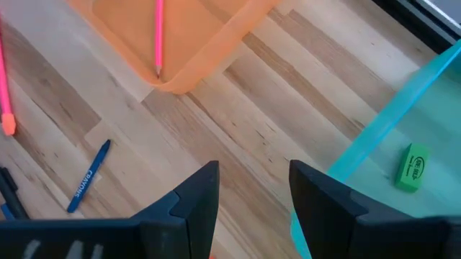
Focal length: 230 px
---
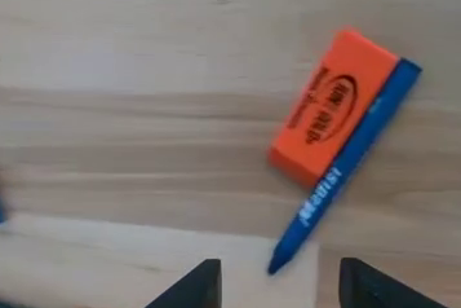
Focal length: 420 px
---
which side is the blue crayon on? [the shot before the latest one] left
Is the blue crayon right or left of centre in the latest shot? right
